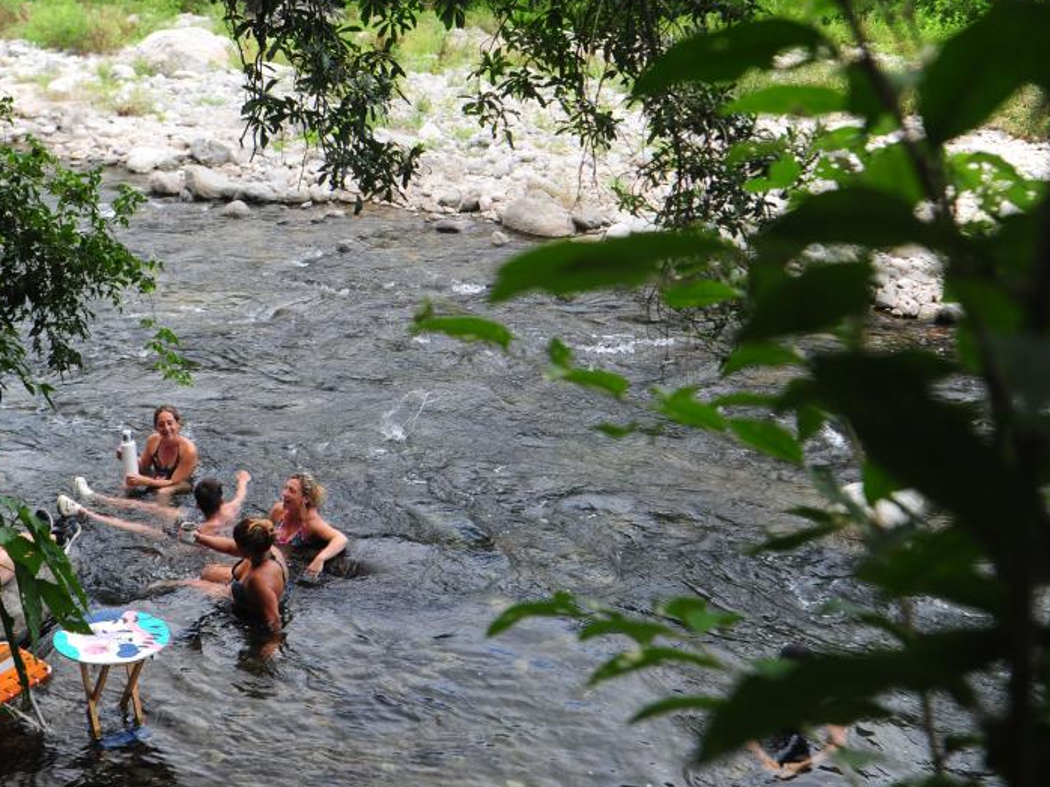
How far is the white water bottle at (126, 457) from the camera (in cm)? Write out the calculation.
Edges: (123, 428), (132, 477)
Real size ≈ 35.7 cm
Size in the image = sqrt((132 - 123)^2 + (477 - 428)^2) = 50 px
Focal length ≈ 1210 px
Depth = focal length * real size / size in the image = 1210 * 35.7 / 50 = 863.9 cm
